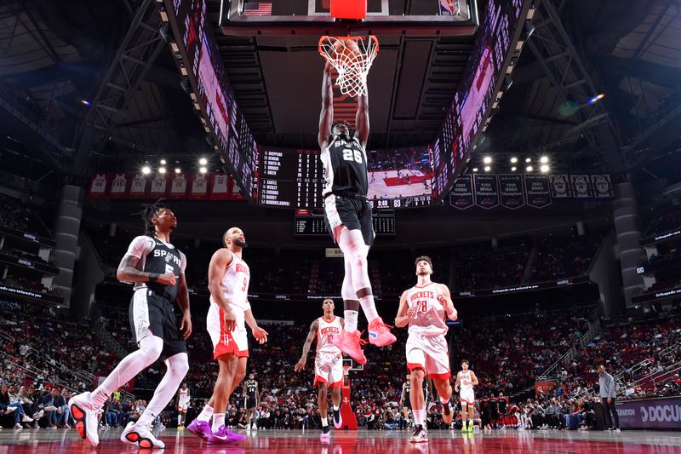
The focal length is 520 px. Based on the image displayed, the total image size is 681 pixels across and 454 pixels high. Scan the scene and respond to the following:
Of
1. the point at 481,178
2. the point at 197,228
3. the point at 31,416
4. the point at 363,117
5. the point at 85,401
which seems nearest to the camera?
the point at 85,401

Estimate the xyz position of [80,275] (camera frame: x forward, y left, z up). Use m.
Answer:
(29.72, 14.74, -2.75)

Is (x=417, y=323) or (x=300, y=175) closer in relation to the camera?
(x=417, y=323)

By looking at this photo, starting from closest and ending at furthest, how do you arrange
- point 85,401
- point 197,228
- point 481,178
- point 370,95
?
1. point 85,401
2. point 370,95
3. point 481,178
4. point 197,228

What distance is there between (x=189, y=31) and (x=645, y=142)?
24433 mm

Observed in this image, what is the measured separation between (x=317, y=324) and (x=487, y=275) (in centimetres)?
2486

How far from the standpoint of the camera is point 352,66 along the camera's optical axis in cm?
642

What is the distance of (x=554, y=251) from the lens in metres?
33.1

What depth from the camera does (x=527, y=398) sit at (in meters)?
24.5

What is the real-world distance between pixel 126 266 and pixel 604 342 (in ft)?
84.2

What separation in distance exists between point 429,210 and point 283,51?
1794 cm

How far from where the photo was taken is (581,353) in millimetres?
25188

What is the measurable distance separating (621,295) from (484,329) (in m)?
7.77

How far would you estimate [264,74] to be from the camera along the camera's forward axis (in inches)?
614

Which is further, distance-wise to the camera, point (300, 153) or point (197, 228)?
point (197, 228)

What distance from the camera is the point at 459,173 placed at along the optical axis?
1527 cm

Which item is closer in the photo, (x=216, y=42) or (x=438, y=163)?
(x=216, y=42)

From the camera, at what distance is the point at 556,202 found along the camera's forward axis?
87.9 feet

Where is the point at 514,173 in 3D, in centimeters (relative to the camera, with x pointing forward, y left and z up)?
(2705, -898, 277)

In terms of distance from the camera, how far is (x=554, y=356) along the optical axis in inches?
1057

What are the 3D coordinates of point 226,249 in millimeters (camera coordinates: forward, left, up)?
(5734, 1243, -242)

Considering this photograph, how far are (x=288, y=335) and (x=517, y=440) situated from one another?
85.3ft

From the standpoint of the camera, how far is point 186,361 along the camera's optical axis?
4.98 metres
